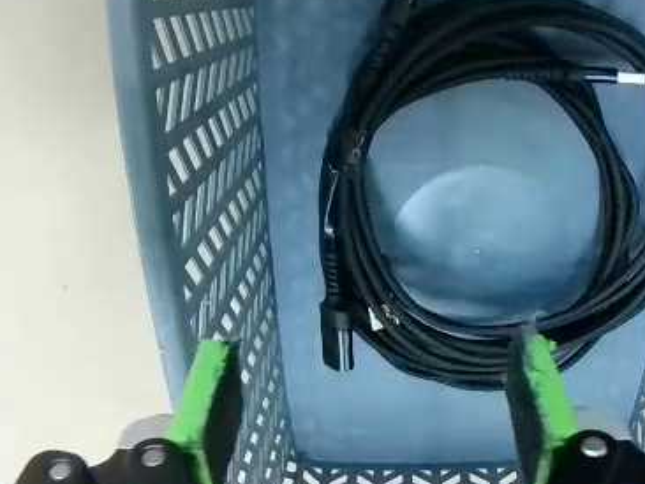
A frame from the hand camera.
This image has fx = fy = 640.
From the viewpoint of this photo, the surface at (99, 449) is 16 inches away.
The estimated depth of the baskets located at (189, 175) from the camera is 8 inches.
The segment joining the baskets located at (189, 175) and the surface at (293, 365) has a length of 7 inches.
Looking through the camera, the surface at (166, 324) is about 7 inches away.
The depth of the surface at (293, 365) is 14 inches.
Looking through the camera, the surface at (376, 243) is about 11 inches away.
The estimated depth of the surface at (640, 293) from the camera is 11 inches.
